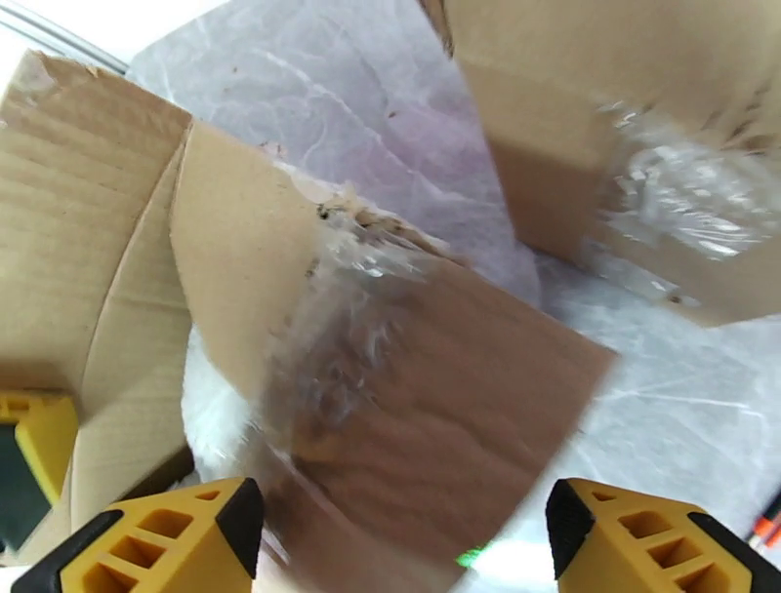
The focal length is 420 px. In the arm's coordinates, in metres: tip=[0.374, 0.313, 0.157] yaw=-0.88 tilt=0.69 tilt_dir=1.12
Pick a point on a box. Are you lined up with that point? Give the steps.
Box: at (543, 64)
Going straight down, the gripper lands at: (492, 417)
Error right in the picture ~ 0.036 m
Error up in the picture ~ 0.089 m
Picture right, in the arm's axes = (cos(yaw), sin(yaw)) = (cos(-0.88), sin(-0.88)) = (0.637, -0.771)
Picture up, in the arm's axes = (-sin(yaw), cos(yaw)) = (0.771, 0.637)
Move = error right * picture right + error up * picture up = 0.036 * (0.637, -0.771) + 0.089 * (0.771, 0.637) = (0.092, 0.029) m
New position = tip + move = (0.374, 0.313) + (0.092, 0.029) = (0.466, 0.342) m
Distance to move = sqrt(0.092**2 + 0.029**2) = 0.096 m
Lined up (within 0.02 m)? 0.096 >= 0.02, so no
